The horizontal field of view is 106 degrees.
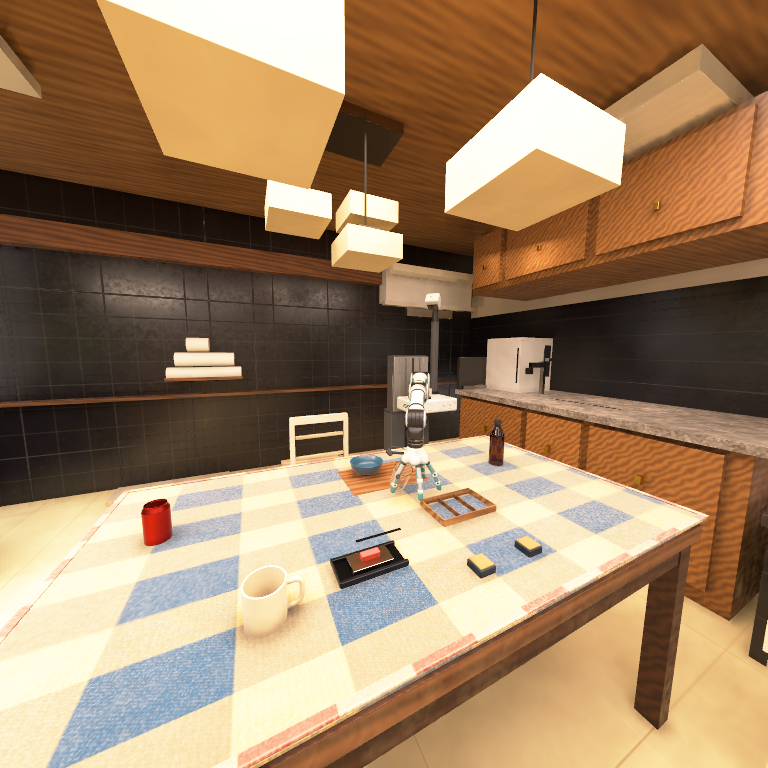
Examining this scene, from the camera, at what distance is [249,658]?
1.677 feet

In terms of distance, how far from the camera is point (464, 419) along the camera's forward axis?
10.019ft

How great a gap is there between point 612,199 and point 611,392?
1.633m

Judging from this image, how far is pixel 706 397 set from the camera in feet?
6.873

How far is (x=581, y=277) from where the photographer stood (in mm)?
2287

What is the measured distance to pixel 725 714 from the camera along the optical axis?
1.046 metres

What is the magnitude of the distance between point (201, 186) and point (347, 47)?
177.5 centimetres

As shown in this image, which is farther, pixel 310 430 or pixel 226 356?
pixel 310 430

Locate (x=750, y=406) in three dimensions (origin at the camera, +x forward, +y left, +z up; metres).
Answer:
(1.912, -2.439, -0.150)

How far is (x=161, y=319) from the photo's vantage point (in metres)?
2.719

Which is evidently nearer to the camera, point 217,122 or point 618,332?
point 217,122

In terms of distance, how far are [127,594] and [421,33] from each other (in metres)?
2.211

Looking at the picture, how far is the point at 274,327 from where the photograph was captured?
314.4 centimetres

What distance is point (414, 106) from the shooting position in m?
1.620

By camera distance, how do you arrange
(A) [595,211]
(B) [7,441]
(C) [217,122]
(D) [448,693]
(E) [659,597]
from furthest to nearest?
(B) [7,441], (A) [595,211], (E) [659,597], (C) [217,122], (D) [448,693]

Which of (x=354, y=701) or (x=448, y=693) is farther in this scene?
(x=448, y=693)

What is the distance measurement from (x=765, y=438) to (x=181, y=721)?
235.5 centimetres

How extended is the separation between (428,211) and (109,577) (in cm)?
323.9

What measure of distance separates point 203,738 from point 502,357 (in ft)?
10.205

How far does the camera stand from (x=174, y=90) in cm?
66.1

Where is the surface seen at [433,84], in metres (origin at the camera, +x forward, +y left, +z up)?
(1.486, -0.256, 1.550)

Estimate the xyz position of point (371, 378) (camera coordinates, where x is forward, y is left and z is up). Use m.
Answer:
(3.694, 0.161, 0.071)

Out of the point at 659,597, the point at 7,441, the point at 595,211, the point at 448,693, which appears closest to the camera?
the point at 448,693
